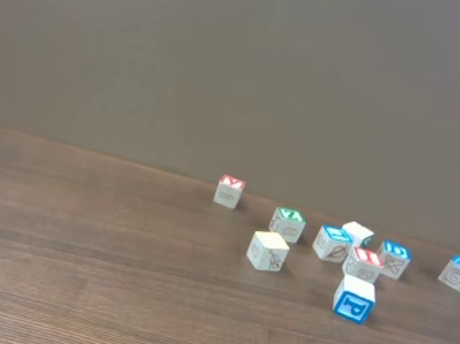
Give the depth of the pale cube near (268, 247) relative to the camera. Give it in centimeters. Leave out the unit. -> 45.4
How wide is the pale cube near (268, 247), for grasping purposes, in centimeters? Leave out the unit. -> 3.8
